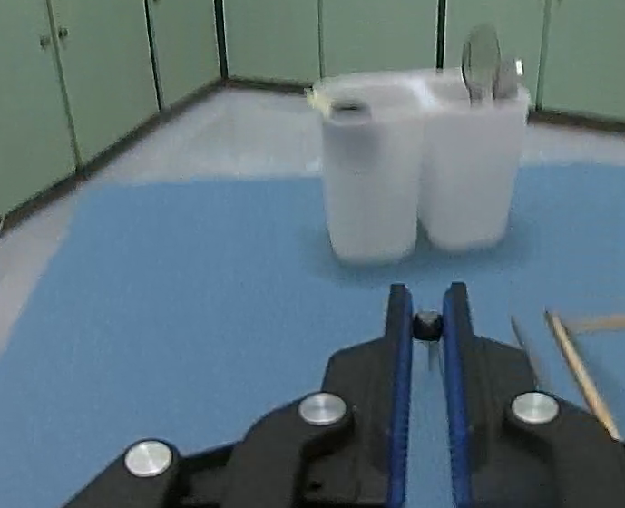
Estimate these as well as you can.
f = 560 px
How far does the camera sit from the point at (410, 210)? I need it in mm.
Depth: 402 millimeters.
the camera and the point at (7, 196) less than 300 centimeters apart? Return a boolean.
true
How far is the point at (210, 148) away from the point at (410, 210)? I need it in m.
About 1.485 meters, straight-line.
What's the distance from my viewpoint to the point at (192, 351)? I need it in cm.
35.5 centimeters, roughly.
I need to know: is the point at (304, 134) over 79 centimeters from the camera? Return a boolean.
true
